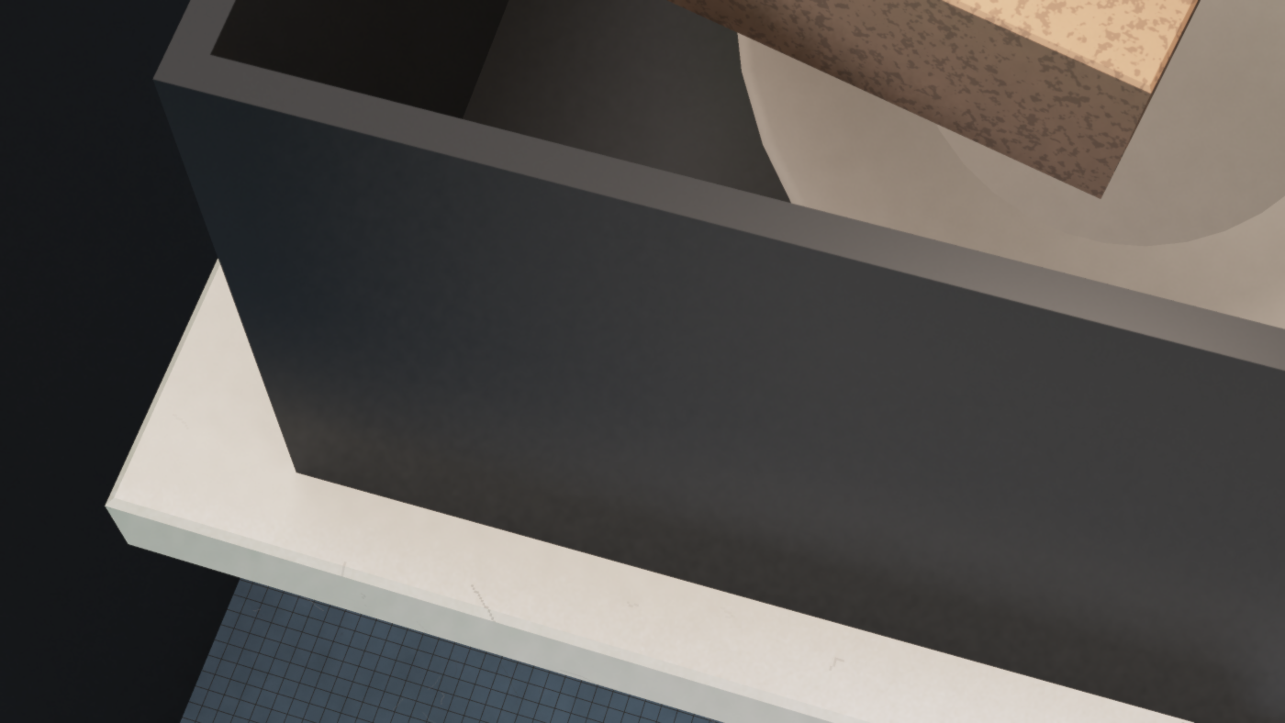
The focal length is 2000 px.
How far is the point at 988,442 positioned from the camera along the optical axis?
0.37 metres

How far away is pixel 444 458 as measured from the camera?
0.45 metres

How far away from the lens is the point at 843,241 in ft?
1.06

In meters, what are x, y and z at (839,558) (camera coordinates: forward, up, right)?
(0.437, -0.043, 0.043)

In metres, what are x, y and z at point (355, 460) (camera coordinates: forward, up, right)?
(0.468, -0.023, -0.067)

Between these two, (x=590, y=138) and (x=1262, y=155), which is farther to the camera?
(x=590, y=138)

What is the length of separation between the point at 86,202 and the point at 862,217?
26.11 inches

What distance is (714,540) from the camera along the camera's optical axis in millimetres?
449

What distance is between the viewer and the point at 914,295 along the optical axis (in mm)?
327

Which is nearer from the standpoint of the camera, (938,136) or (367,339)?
(367,339)

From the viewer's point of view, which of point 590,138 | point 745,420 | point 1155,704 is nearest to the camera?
point 745,420

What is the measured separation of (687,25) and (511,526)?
15.3cm

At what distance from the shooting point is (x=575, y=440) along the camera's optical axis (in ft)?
1.38

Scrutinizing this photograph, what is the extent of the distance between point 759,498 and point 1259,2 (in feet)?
0.57

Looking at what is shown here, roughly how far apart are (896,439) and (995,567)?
0.06 metres

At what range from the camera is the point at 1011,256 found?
1.514 feet

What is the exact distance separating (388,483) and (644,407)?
10.3 centimetres

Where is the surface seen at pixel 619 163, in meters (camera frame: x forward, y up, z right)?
(0.329, 0.033, -0.004)

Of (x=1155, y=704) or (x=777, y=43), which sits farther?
(x=1155, y=704)

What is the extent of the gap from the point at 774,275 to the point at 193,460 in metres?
0.21

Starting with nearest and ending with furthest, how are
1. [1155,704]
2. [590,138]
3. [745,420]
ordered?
[745,420]
[1155,704]
[590,138]

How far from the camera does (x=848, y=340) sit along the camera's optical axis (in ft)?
1.14

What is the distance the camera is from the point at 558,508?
45.9cm
